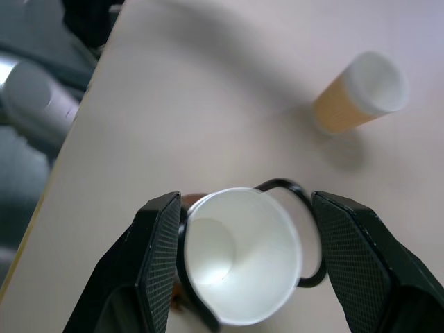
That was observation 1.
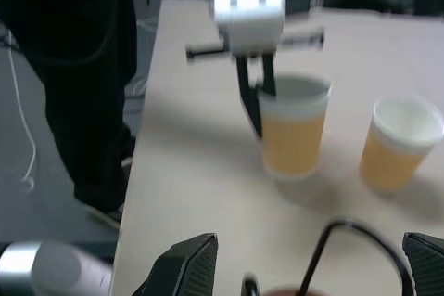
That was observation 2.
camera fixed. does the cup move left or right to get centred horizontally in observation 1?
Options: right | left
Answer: left
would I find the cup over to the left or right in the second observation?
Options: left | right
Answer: right
